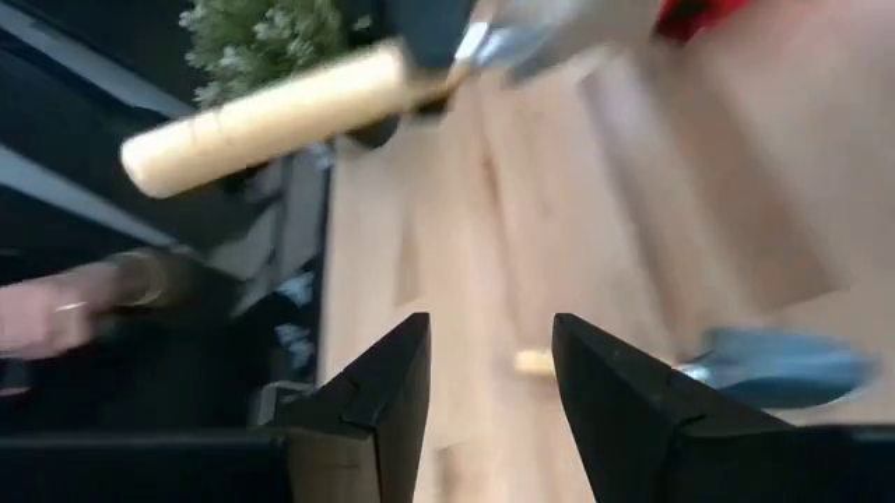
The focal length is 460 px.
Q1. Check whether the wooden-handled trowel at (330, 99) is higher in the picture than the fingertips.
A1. Yes.

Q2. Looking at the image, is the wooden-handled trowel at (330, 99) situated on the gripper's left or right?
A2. For the wooden-handled trowel at (330, 99), it's left.

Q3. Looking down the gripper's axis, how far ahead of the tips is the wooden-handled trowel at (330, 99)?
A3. Looks like 2.8 cm.

